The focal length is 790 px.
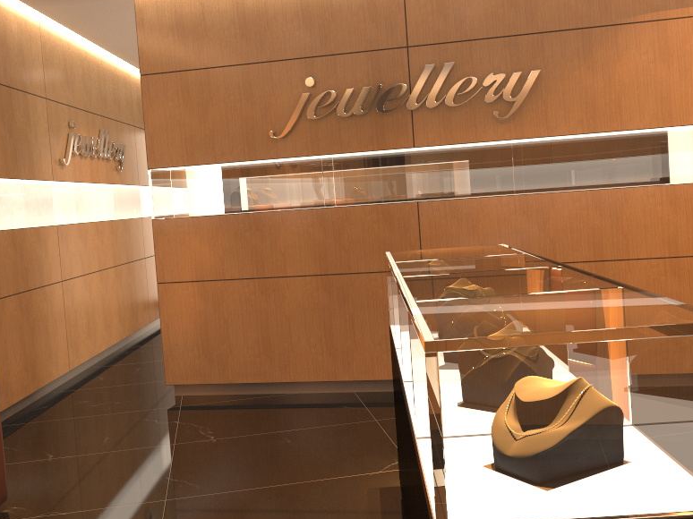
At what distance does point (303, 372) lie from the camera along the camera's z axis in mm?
6230

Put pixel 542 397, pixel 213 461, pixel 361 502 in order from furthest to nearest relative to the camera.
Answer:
pixel 213 461
pixel 361 502
pixel 542 397

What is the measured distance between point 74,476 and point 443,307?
3.48 metres

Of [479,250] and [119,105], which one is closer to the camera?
[479,250]

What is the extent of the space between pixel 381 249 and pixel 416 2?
6.07ft

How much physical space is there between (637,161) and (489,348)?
4519 mm

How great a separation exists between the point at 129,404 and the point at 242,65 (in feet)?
9.23

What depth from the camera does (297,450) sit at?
4.87 metres

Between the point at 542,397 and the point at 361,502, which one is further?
the point at 361,502

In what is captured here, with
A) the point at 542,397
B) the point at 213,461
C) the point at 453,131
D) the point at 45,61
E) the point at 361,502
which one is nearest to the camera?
the point at 542,397

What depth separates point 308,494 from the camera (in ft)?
13.6

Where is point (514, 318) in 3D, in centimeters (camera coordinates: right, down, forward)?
(36, 13, 172)

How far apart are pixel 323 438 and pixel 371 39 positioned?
292cm

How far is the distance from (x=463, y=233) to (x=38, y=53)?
4.14 metres

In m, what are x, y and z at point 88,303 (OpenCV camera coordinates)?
(-2.57, 0.44, 7.94)

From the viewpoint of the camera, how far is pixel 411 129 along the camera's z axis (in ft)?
19.3

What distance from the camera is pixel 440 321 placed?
175 cm

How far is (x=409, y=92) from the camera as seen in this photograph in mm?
5868

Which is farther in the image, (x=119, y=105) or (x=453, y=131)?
(x=119, y=105)

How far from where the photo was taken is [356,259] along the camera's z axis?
606cm

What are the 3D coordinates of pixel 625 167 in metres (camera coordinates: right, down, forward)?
(1.98, -0.65, 5.61)

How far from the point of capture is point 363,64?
19.4 feet

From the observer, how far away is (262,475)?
4.47m
